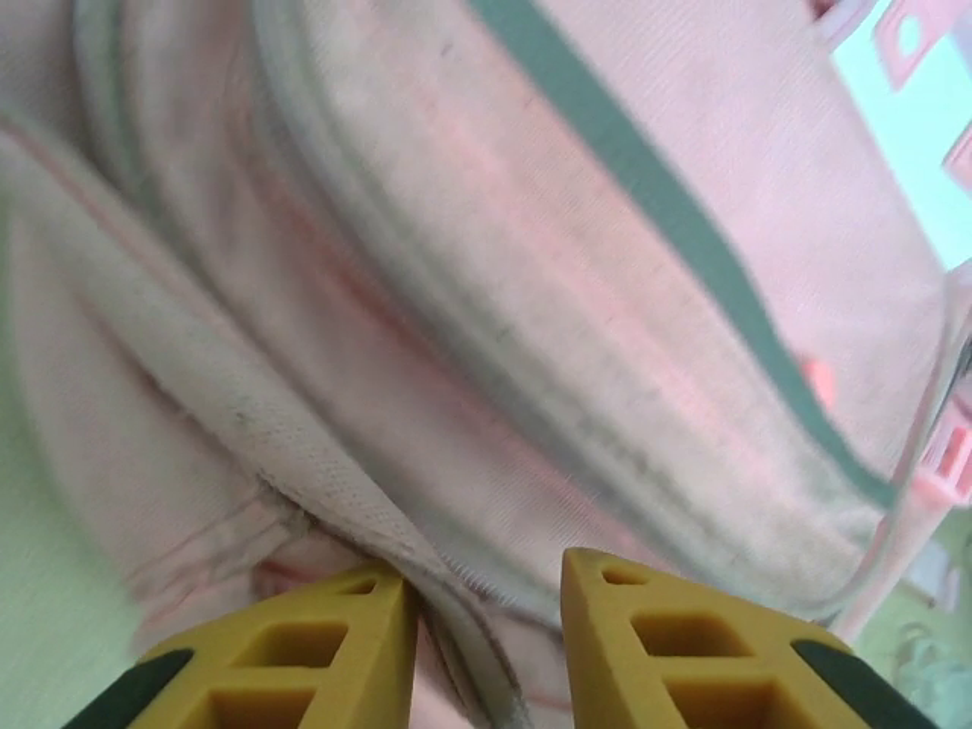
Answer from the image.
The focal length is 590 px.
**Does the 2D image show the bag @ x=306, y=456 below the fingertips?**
No.

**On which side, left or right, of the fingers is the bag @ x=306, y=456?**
Left.

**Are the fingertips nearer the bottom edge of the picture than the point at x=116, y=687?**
No.

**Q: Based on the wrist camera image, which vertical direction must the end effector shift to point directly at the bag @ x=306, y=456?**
Up.

